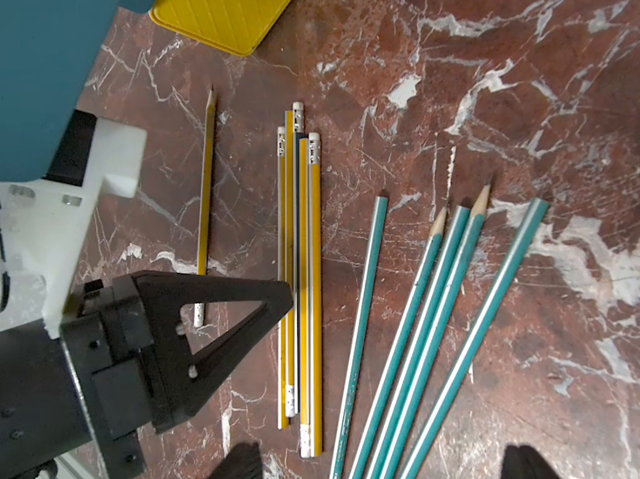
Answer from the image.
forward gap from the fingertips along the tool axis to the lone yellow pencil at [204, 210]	24.2cm.
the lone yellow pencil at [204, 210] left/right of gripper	Left.
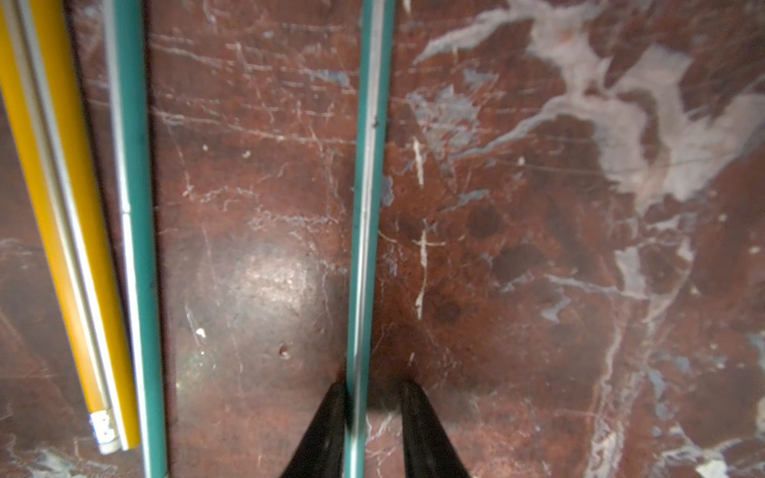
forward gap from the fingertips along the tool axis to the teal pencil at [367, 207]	1.0cm.
